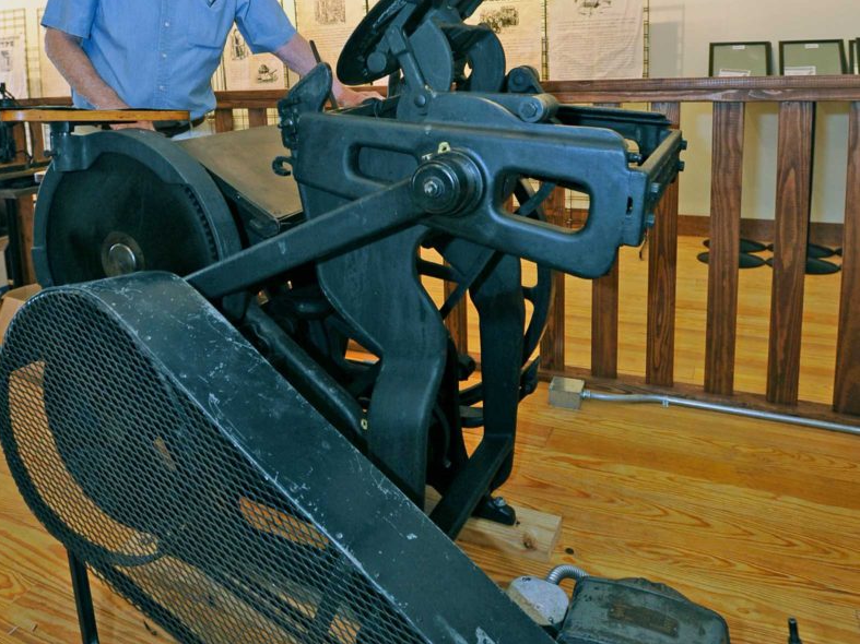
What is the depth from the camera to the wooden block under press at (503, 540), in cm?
186.9
